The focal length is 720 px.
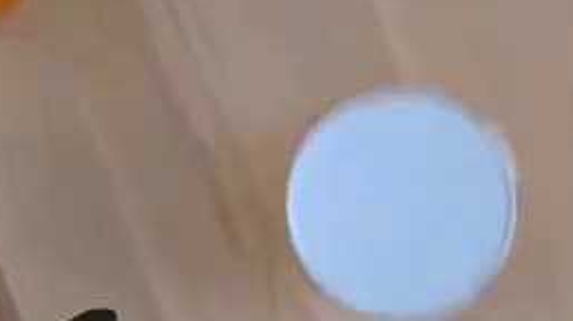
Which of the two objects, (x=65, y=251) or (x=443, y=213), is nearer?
(x=443, y=213)

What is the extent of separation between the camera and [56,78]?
21.5 centimetres

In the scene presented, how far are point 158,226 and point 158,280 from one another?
1.6 centimetres

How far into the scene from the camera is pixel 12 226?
220mm

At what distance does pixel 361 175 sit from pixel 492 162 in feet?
0.081

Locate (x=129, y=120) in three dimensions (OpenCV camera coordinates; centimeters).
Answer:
(-4.6, -1.1, 21.3)

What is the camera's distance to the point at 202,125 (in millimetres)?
210

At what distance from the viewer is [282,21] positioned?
0.673 ft

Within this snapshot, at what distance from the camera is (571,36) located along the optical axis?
0.195 metres

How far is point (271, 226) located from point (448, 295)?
0.261ft

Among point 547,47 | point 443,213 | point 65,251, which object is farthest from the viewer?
point 65,251

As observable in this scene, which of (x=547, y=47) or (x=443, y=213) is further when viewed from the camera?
(x=547, y=47)

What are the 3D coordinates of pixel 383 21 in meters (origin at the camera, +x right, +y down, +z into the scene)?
(0.027, -0.038, 0.201)

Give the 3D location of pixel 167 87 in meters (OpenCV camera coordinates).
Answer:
(-0.034, -0.021, 0.211)

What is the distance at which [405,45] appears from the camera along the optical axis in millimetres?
201

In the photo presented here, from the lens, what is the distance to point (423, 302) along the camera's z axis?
139mm

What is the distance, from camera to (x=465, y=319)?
8.02 inches

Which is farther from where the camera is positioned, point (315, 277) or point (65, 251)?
point (65, 251)

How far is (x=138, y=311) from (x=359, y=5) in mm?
110

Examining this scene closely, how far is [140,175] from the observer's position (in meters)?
0.213

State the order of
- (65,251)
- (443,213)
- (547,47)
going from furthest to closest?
1. (65,251)
2. (547,47)
3. (443,213)

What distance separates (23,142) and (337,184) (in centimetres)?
11.8

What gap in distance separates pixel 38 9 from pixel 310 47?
0.264ft
